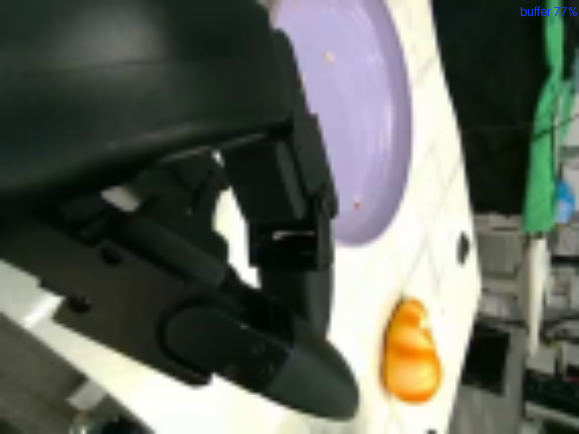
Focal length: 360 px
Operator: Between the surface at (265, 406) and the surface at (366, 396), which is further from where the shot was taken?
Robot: surface at (366, 396)
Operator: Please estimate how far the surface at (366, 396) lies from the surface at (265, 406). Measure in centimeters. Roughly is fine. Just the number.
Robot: 16
